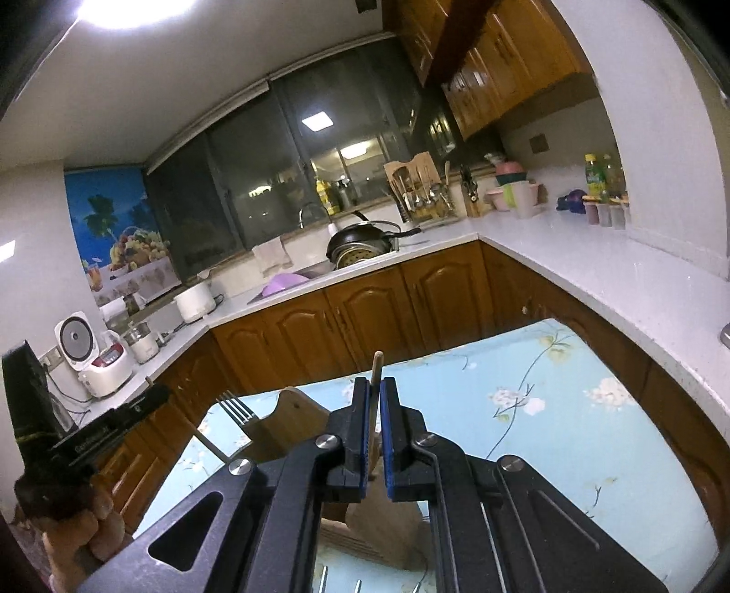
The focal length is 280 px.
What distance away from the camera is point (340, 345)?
4.312 ft

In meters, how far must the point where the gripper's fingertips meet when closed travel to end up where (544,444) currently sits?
0.242

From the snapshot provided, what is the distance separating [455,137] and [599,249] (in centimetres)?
152.9

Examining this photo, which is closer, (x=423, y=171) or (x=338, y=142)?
(x=423, y=171)

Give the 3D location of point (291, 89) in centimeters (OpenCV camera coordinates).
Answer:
(-58.1, -167.5, 155.6)

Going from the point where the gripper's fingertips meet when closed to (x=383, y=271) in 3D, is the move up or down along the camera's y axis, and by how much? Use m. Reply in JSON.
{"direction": "up", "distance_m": 0.203}

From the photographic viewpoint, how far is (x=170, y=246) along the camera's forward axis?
189.2cm

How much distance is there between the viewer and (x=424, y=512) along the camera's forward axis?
0.739 ft

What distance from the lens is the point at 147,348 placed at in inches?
42.58

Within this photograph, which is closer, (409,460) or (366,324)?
(409,460)

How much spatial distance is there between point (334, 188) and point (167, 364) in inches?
62.24

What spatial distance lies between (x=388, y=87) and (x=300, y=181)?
0.994 metres

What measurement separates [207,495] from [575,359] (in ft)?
1.406

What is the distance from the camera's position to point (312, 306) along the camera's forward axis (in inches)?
49.24

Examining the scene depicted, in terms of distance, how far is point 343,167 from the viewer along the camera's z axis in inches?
72.20

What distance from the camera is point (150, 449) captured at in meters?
0.743

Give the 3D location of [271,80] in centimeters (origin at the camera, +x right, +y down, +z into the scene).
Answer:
(-73.8, -175.8, 148.3)

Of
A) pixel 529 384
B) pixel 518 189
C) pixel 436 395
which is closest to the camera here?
pixel 529 384

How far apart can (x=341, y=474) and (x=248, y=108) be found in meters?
2.404

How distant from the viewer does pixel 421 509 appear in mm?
228

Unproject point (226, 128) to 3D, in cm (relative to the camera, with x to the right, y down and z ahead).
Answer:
(-111.4, -143.9, 164.1)

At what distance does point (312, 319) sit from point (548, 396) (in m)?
1.105

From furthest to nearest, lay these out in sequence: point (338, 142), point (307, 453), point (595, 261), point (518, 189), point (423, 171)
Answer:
point (338, 142) > point (423, 171) > point (518, 189) > point (595, 261) > point (307, 453)

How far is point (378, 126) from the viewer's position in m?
1.709

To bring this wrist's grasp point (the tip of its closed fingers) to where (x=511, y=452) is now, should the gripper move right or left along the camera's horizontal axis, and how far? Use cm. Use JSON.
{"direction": "right", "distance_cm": 15.3}

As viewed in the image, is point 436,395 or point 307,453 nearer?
point 307,453

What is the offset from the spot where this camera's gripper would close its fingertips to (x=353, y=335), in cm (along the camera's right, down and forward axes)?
(-7.3, 7.0, 115.5)
